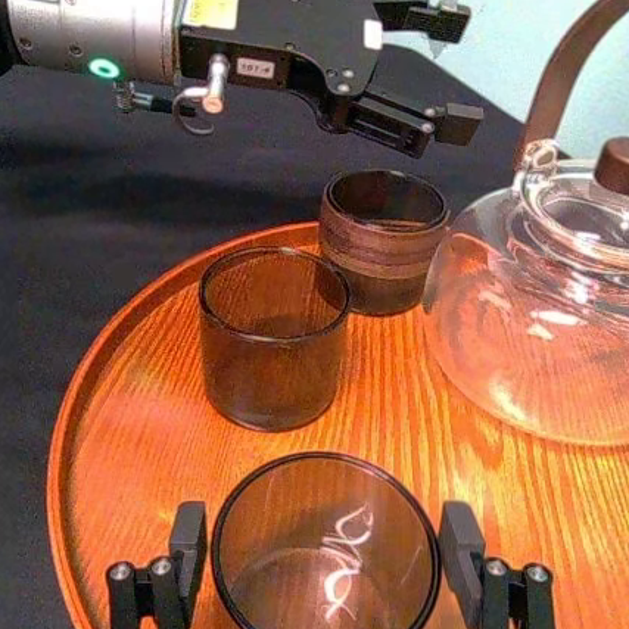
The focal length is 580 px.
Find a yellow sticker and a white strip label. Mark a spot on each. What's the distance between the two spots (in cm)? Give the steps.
Yellow sticker: at (214, 11), depth ≈ 28.2 cm
White strip label: at (249, 67), depth ≈ 28.5 cm
Offset in the image plane ≈ 3.2 cm
Depth offset = 28.5 − 28.2 = 0.3 cm
Total distance = √(offset in the image plane² + depth offset²) = √(3.2² + 0.3²) = 3.2 cm
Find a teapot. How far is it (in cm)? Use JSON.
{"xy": [584, 317], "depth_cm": 23.7}
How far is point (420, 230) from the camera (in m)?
0.30
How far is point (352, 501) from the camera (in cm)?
19.5
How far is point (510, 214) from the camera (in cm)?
27.1
